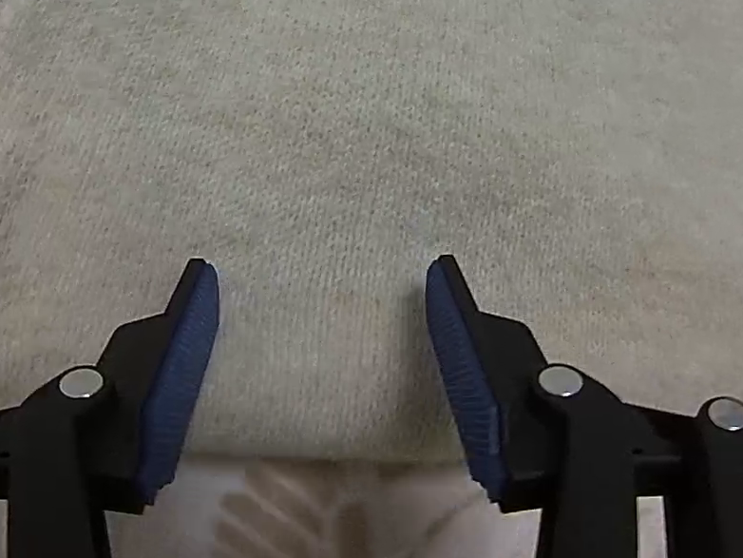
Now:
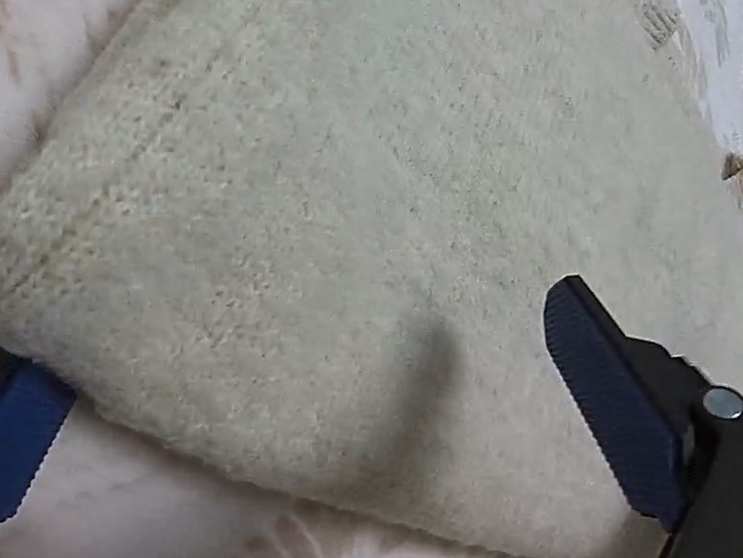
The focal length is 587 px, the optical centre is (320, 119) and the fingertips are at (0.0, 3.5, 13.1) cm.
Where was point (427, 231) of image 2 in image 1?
[230, 176]
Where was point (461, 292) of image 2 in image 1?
[294, 217]
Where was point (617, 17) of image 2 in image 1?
out of view
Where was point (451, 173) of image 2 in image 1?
[245, 109]
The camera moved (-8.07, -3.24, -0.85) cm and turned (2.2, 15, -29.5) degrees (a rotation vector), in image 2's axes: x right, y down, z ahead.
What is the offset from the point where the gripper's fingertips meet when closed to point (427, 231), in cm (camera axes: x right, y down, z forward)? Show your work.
In image 1: (230, 176)
Lens distortion: small
Corrected for the turn = (230, 176) rotated by (-2.2, -15, 29.5) degrees = (44, 106)
Disparity in x = 44 - 427 = -383 px
Pixels from centre = 44 - 320 = -276 px
Depth = (focal length × move right - pixels from centre × move ahead) / disparity = (587 × (-8.07) - (-276) × (-0.85)) / (-383) = (-4737.09 - 234.6) / (-383) = -4971.69 / (-383) = 13.0 cm
Right of the camera = (x - centre x) × depth / focal length = (427 - 320) × 13.0 / 587 = 2.4 cm
Down from the camera = (y - centre y) × depth / focal length = (231 - 119) × 13.0 / 587 = 2.5 cm
Offset = (right, down, depth) - fingertips = (2.4, 2.5, 13.0) - (0.0, 3.5, 13.1) = (2.4, -1.0, -0.1) cm
Is that point where the fingertips would close? maybe
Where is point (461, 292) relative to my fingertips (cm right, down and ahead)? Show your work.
In image 1: (294, 217)
Lens distortion: small
Corrected for the turn = (294, 217) rotated by (-2.2, -15, 29.5) degrees = (86, 178)
Disparity in x = 86 - 461 = -375 px
Pixels from centre = 86 - 320 = -234 px
Depth = (focal length × move right - pixels from centre × move ahead) / disparity = (587 × (-8.07) - (-234) × (-0.85)) / (-375) = (-4737.09 - 198.9) / (-375) = -4935.99 / (-375) = 13.2 cm
Right of the camera ≈ 3.3 cm
Down from the camera ≈ 4.1 cm
Offset = (right, down, depth) - fingertips = (3.3, 4.1, 13.2) - (0.0, 3.5, 13.1) = (3.3, 0.6, 0.1) cm
Is that point where the fingertips would close? maybe
